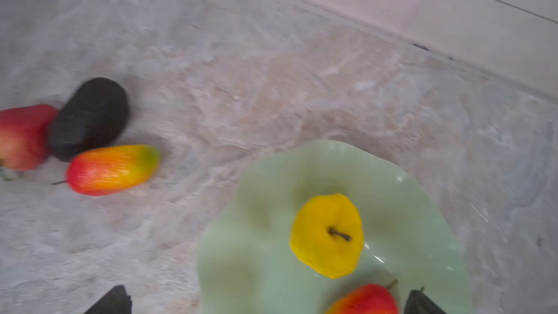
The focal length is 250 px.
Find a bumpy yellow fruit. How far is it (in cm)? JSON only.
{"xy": [326, 232], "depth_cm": 21.7}
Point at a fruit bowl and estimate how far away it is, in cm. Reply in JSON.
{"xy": [266, 298], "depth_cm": 24.8}
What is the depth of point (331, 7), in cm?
37.9
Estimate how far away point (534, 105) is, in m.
0.35
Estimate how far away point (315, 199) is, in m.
0.23
